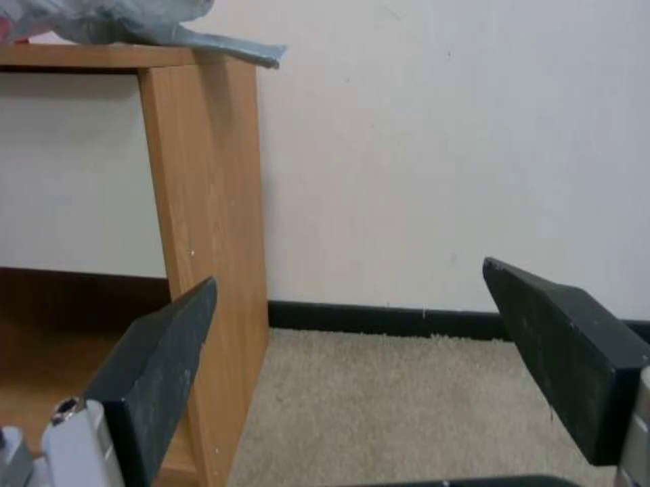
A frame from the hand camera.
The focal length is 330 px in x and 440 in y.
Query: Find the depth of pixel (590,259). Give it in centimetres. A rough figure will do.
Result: Roughly 74 centimetres
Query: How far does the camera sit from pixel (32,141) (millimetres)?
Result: Roughly 318 millimetres
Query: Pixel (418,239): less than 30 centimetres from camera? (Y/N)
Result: N
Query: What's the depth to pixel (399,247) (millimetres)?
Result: Roughly 739 millimetres
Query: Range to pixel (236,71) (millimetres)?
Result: Roughly 491 millimetres
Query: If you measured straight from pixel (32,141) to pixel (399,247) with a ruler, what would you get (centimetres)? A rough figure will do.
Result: Roughly 62 centimetres
